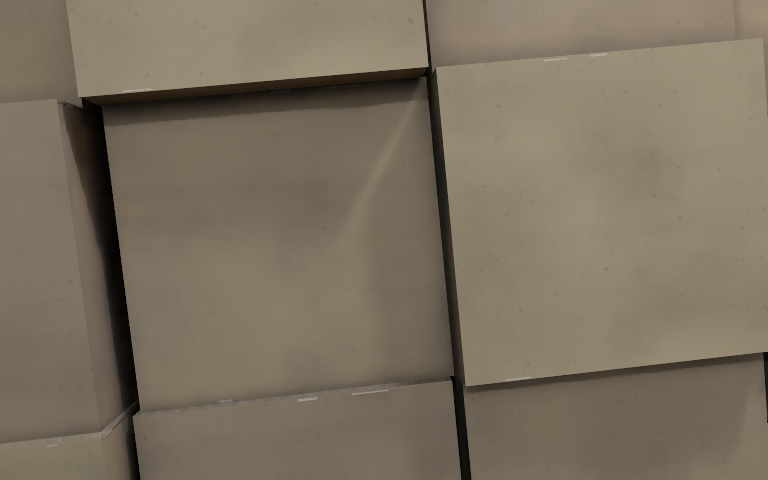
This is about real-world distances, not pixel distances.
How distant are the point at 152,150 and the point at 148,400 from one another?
1.025ft

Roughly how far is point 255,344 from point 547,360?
0.365m

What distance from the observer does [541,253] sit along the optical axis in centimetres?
71.0

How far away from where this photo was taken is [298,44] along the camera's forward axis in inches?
26.70

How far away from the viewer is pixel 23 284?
667 millimetres

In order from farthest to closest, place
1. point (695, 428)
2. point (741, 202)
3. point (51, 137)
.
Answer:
point (695, 428) → point (741, 202) → point (51, 137)

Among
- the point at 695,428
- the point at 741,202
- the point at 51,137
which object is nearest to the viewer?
the point at 51,137

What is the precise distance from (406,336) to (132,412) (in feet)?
1.217

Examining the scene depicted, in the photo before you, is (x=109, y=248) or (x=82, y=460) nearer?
(x=82, y=460)

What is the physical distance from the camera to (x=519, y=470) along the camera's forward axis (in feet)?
2.483

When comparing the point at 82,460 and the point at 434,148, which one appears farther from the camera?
the point at 434,148

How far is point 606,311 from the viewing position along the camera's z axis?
2.359 feet

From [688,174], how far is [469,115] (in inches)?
10.96

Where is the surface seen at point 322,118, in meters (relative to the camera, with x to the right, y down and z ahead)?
(-0.077, -0.152, 0.734)

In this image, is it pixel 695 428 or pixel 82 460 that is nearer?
pixel 82 460

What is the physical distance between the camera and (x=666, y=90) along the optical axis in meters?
0.707

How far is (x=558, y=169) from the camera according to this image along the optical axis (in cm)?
70.7

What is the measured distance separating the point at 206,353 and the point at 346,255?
215 mm

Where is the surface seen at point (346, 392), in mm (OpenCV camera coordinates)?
(-47, 192, 737)

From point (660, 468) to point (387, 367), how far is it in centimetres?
38.5

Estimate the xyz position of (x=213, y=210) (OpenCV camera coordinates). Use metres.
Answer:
(-0.212, -0.037, 0.729)

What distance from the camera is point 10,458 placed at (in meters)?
0.660

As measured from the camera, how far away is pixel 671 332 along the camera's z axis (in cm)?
73.0
